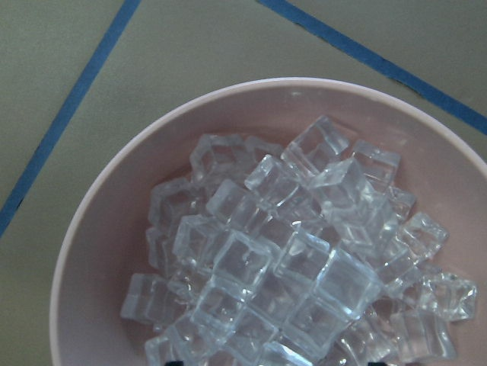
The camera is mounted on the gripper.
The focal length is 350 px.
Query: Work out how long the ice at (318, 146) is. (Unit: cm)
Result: The actual length of the ice at (318, 146) is close to 2.8 cm.
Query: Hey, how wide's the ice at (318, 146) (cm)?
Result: The estimated width of the ice at (318, 146) is 2.0 cm.
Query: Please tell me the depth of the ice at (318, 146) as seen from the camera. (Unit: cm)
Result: The z-distance from the camera to the ice at (318, 146) is 17.1 cm.
